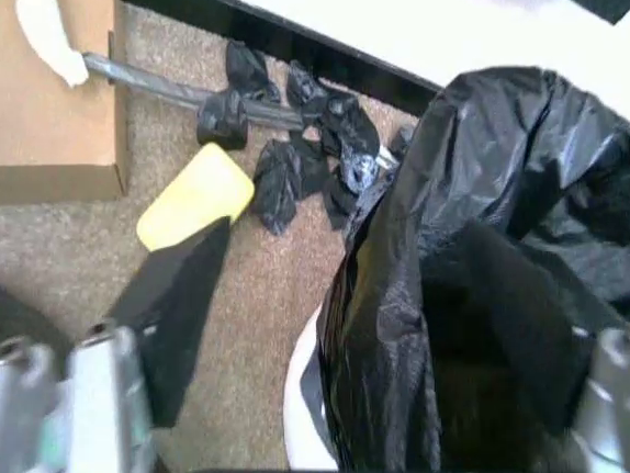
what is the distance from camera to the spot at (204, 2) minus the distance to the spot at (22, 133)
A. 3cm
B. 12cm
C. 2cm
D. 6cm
B

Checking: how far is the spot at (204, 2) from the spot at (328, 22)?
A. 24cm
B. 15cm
B

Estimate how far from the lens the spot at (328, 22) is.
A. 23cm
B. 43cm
B

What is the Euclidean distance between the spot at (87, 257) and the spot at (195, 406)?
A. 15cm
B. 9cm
A

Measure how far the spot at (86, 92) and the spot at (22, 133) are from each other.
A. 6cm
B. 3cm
A

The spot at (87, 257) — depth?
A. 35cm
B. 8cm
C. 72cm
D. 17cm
A

